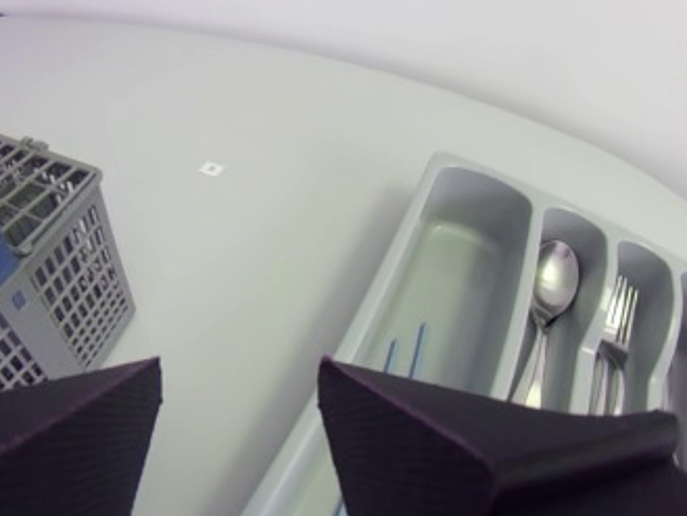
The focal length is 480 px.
Prompt: Let me know whether pixel <220, 460> is farther from the camera than 19 inches. Return a boolean.
Response: False

Prompt: Does the fork seen at <617, 331> lie beyond 20 inches of the camera? Return a boolean.
Response: False

Prompt: I want to know how far pixel <477, 287> is from the camera. [inches]
Response: 13.4 inches.

Prompt: Identify whichever of pixel <596, 67> and pixel <454, 253> lies farther from the camera.
Response: Pixel <596, 67>.

Prompt: What's the z-distance of pixel <351, 393> from the camera in inches?
Response: 4.1 inches.

